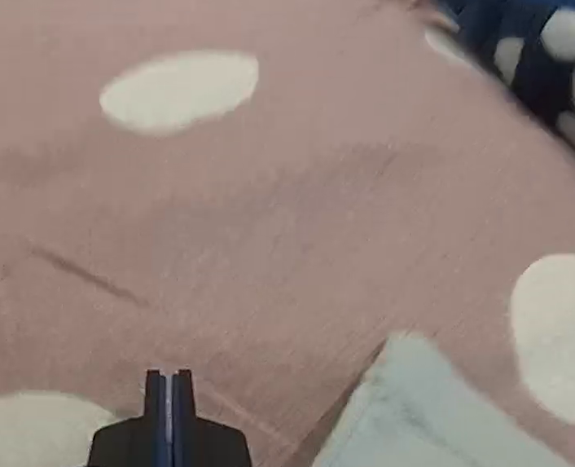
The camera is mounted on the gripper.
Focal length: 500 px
1. Compute the depth of the spot at pixel x=258, y=421 in camera coordinates. Roughly is fine.
Estimated at 0.13 metres.
2. Estimate depth: the spot at pixel x=93, y=420. Roughly is fine.
Depth: 0.12 metres.
3. Which is nearer in depth, the spot at pixel x=243, y=231 or the spot at pixel x=389, y=136?
Closer: the spot at pixel x=243, y=231
4. How much deeper does the spot at pixel x=78, y=36 sit in the image than the spot at pixel x=81, y=187? Roughly is fine.
Depth difference is 0.07 metres.
5. How far away does the spot at pixel x=138, y=34 sit from the point where this was shot? Roughly is fine.
0.25 metres, roughly.
